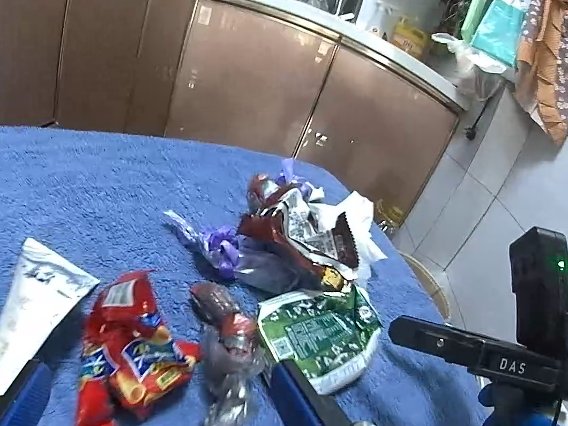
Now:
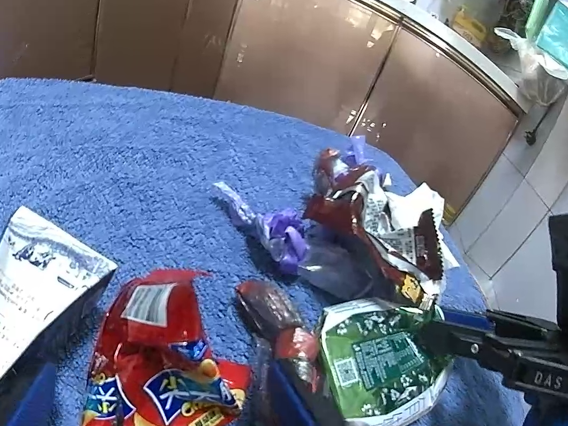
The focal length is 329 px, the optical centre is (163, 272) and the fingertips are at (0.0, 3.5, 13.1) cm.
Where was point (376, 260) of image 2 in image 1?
[299, 259]
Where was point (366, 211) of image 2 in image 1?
[289, 223]
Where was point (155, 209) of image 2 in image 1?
[118, 236]
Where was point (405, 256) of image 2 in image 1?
[327, 253]
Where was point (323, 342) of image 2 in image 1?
[260, 327]
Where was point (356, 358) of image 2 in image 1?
[289, 336]
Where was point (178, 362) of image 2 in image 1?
[143, 331]
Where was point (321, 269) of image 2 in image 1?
[253, 271]
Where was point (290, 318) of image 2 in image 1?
[230, 307]
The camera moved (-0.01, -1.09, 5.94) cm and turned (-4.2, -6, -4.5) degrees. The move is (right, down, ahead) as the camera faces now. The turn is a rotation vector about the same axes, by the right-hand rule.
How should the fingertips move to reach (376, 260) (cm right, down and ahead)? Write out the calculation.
Same point in image 1: (299, 259)
Lens distortion: too large to triangulate
Depth by eye ≈ 16.9 cm
Right of the camera ≈ 12.9 cm
Down from the camera ≈ -0.8 cm
From the fingertips = (right, down, depth) − fingertips = (12.9, -0.8, 16.9) − (0.0, 3.5, 13.1) = (12.9, -4.3, 3.8) cm
Would the fingertips close on that exact spot? no
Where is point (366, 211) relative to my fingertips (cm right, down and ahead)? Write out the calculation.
Same point in image 1: (289, 223)
Lens distortion: too large to triangulate
Depth by eye ≈ 18.5 cm
Right of the camera ≈ 13.4 cm
Down from the camera ≈ -4.0 cm
From the fingertips = (right, down, depth) − fingertips = (13.4, -4.0, 18.5) − (0.0, 3.5, 13.1) = (13.4, -7.5, 5.4) cm
Would the fingertips close on that exact spot? no
